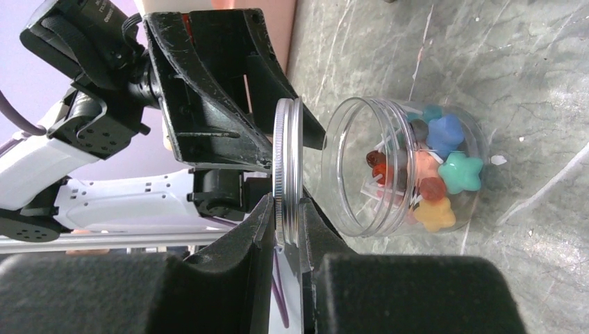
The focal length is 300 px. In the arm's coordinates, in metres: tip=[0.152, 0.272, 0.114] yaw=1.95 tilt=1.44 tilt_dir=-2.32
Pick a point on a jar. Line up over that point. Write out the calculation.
Jar: pixel (403, 159)
Where the gripper would land: (411, 207)
Gap right in the image ≈ 0.014 m (measured in the arm's xy plane; from this camera angle, the point appears left of the landing spot)
Gap up in the image ≈ 0.024 m
Image right, in the arm's axes = (cos(yaw), sin(yaw)) = (cos(1.95), sin(1.95)) = (-0.370, 0.929)
Image up, in the arm's axes = (-sin(yaw), cos(yaw)) = (-0.929, -0.370)
Move = gap right × image right + gap up × image up = 0.014 × (-0.370, 0.929) + 0.024 × (-0.929, -0.370) = (-0.027, 0.004) m
Goal = tip + move = (0.152, 0.272) + (-0.027, 0.004) = (0.125, 0.276) m
Distance to move = √((-0.027)² + 0.004²) = 0.027 m
Lined up before moving (within 0.02 m)? 0.027 ≥ 0.02, so no
